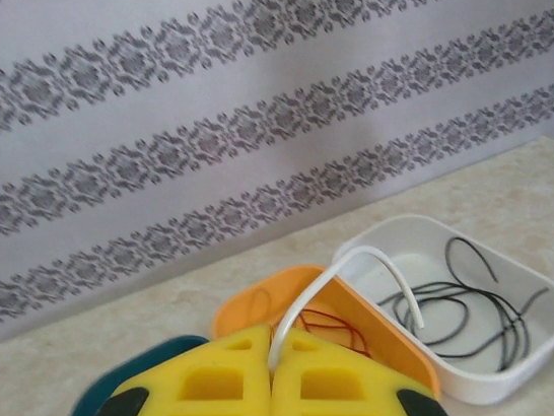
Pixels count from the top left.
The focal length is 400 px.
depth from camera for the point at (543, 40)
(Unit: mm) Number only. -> 675
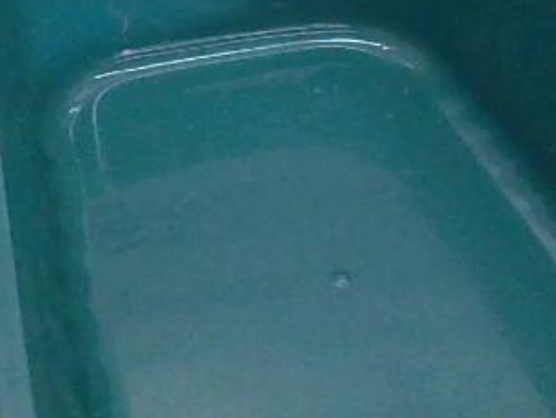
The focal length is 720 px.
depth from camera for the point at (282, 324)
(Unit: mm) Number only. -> 188
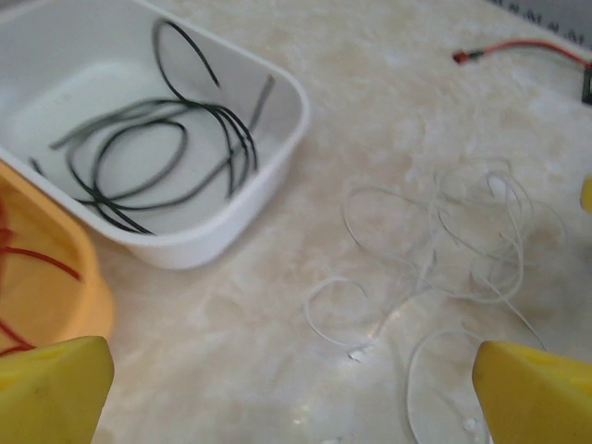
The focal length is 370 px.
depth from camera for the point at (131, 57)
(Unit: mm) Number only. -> 331
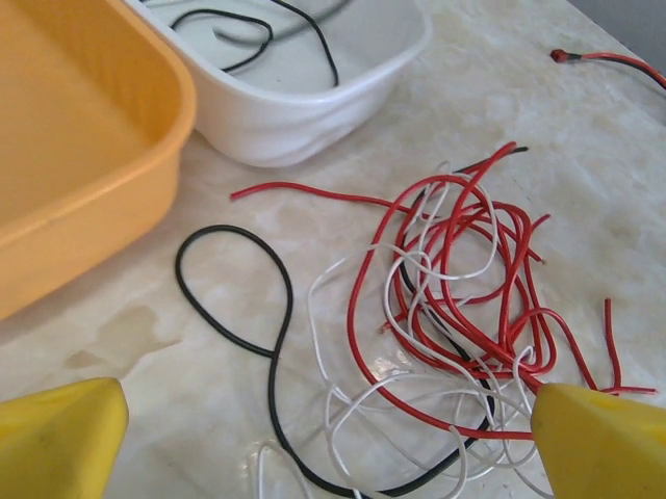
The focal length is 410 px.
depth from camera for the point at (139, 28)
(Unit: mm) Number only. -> 179
